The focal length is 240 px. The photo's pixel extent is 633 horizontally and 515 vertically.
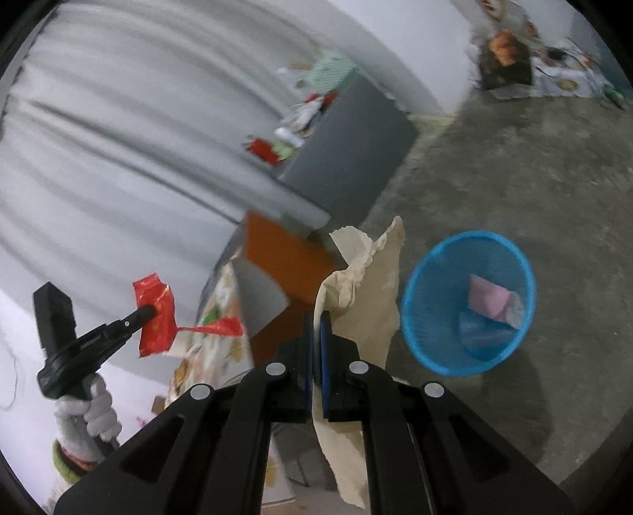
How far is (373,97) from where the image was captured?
30.96 inches

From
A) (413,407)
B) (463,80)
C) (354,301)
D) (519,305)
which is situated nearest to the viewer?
(413,407)

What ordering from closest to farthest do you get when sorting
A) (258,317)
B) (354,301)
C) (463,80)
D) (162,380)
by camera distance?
(354,301), (258,317), (463,80), (162,380)

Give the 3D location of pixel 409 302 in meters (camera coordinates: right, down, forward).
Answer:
(0.182, 0.076, 0.435)

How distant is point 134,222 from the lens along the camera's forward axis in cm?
100.3

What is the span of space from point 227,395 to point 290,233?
1.006 m

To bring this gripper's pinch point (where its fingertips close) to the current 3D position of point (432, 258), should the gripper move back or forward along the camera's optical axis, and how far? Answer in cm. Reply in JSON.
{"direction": "forward", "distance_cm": 30.0}

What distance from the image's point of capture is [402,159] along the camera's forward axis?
3.122 feet

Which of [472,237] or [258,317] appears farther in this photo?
[258,317]

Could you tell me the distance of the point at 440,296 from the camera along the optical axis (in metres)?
0.470

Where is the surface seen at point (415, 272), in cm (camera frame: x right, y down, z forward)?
(19.9, 2.0, 44.6)

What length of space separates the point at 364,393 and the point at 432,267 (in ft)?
1.414

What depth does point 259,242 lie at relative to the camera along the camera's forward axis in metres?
0.807

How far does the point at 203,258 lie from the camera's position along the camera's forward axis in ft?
4.005

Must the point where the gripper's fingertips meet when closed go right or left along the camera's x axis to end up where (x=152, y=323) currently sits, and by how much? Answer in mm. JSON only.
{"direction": "left", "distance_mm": 182}

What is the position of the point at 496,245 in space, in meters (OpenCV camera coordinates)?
(0.315, -0.028, 0.334)

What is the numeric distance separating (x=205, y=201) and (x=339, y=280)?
1.023 m

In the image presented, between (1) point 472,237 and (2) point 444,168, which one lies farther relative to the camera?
(2) point 444,168

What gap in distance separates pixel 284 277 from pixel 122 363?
50.80 inches

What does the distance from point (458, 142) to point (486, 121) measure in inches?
6.10

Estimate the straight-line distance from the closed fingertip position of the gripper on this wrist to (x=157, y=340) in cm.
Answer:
20.2

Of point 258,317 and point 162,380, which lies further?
point 162,380

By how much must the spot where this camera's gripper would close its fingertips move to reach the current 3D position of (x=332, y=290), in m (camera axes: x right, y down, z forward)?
(0.009, -0.021, 0.001)

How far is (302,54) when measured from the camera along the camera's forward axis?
0.887 m

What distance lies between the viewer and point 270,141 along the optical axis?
1.073 metres

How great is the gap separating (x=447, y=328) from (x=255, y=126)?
3.708 ft

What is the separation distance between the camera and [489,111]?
62.1 centimetres
